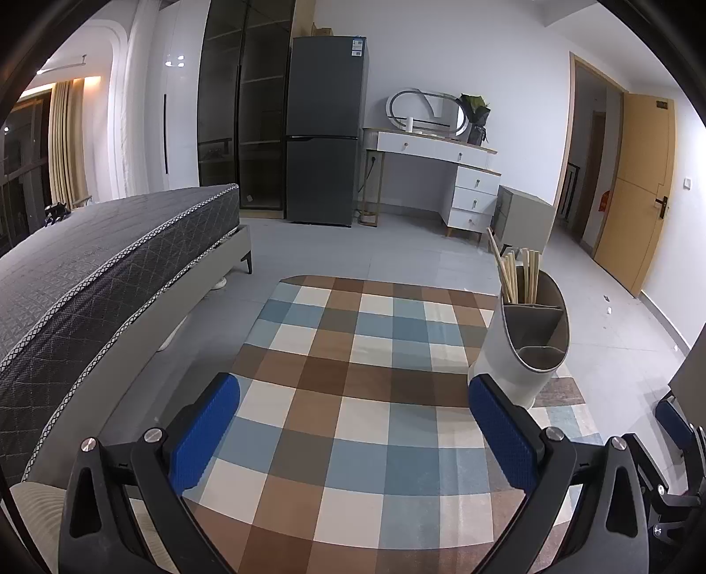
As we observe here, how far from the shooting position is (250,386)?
33.9cm

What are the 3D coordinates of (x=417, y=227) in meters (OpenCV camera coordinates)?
(0.517, -0.587, 2.058)

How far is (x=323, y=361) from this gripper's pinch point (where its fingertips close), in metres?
0.27

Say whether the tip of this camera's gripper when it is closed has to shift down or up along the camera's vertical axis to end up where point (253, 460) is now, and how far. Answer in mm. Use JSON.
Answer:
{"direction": "down", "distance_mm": 142}

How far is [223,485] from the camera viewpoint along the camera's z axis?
21.9cm

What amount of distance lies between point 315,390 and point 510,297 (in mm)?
272

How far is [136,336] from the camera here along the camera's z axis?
1.812ft

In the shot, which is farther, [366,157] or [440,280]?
[366,157]

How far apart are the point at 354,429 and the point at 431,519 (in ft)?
0.47

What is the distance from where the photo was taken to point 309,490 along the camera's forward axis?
0.758 ft

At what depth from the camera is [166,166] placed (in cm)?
178.2

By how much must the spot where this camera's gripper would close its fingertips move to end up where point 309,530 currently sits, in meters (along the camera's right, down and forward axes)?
(-0.041, 0.188, 0.063)

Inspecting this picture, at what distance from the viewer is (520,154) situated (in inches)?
69.15

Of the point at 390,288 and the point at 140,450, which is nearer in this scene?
the point at 140,450

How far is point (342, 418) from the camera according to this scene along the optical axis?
31.3 cm

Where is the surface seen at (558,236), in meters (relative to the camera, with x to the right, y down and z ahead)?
(2.520, -0.795, 2.560)

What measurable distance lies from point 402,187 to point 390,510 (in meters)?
2.33

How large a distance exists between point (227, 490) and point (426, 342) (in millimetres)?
363

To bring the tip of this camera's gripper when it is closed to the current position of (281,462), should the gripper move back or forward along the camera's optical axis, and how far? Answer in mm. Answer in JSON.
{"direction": "forward", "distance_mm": 125}

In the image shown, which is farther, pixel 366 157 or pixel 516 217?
pixel 366 157

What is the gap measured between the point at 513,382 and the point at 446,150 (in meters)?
1.73

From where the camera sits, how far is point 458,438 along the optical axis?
29.0 centimetres

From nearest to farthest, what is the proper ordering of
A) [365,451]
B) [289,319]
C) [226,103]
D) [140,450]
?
[140,450], [365,451], [289,319], [226,103]

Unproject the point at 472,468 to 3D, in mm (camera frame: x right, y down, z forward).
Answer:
(141, 195, 253)

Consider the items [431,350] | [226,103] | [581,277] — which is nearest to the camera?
[431,350]

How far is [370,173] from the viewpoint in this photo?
2.02 m

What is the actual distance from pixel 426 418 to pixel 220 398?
0.29 meters
